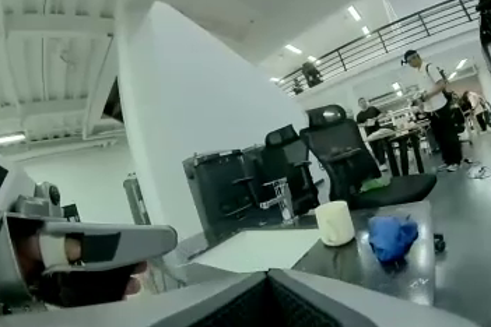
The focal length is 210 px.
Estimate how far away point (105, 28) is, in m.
1.42
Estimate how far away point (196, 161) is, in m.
1.70
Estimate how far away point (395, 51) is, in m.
4.57
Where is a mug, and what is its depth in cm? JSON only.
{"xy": [336, 222], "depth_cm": 48.9}
